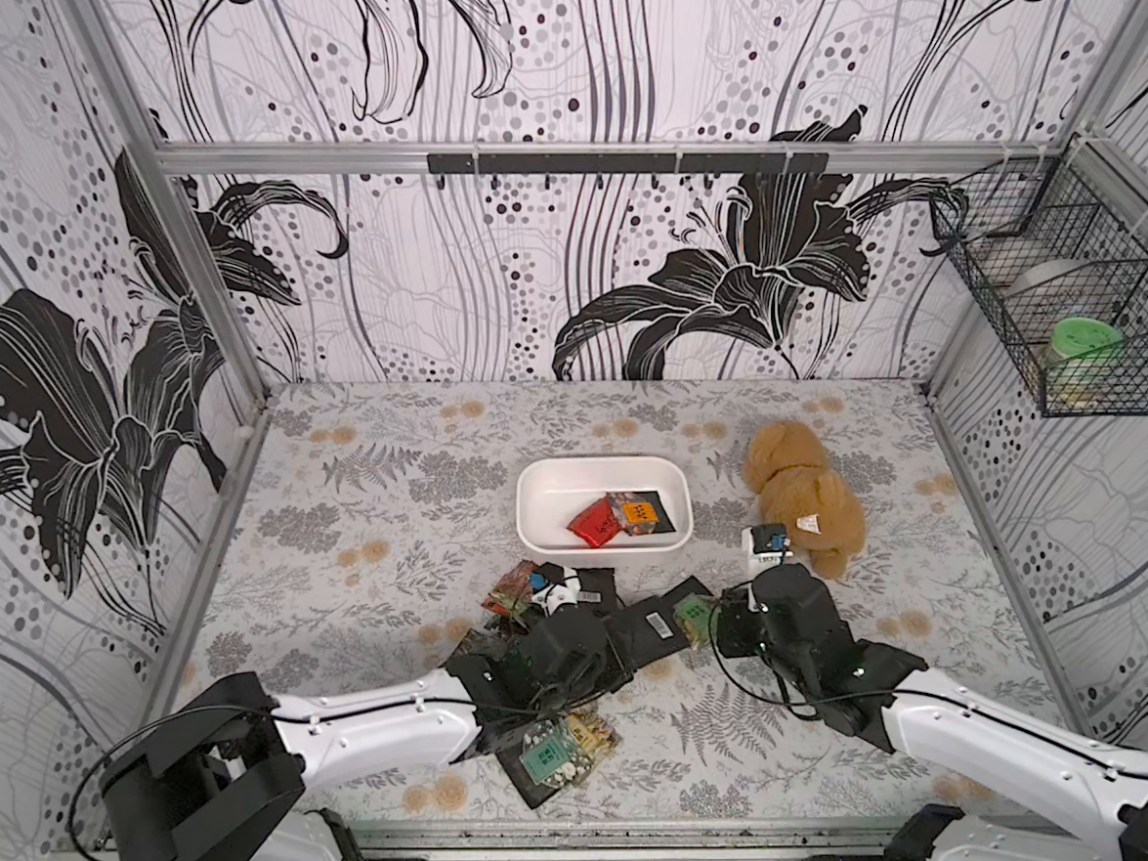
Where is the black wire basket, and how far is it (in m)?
(1093, 296), 0.811 m
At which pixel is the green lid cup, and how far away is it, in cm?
(1081, 358), 72.9 cm
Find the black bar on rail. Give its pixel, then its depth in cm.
(767, 164), 92.5 cm
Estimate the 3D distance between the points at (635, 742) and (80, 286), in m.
0.838
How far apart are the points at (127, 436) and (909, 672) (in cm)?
92.7
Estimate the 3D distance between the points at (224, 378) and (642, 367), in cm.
70.4
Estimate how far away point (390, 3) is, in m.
0.815
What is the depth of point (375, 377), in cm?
126.1
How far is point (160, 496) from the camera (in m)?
0.990
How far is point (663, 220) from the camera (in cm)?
103.9
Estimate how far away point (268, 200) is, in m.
1.001
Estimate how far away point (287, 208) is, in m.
1.013
